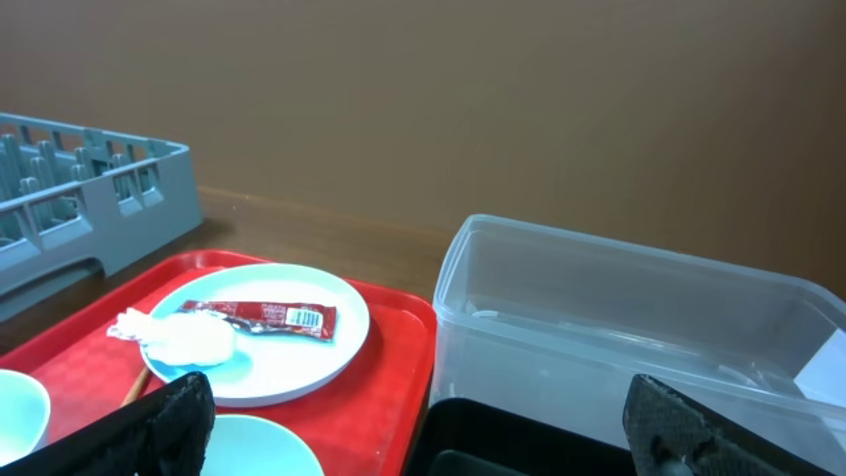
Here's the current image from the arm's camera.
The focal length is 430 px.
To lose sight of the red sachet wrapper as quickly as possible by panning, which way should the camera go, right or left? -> right
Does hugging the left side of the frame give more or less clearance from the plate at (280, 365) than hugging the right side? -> less
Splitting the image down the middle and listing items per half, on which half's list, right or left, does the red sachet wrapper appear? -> left
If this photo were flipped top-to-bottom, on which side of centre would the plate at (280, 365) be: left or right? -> left
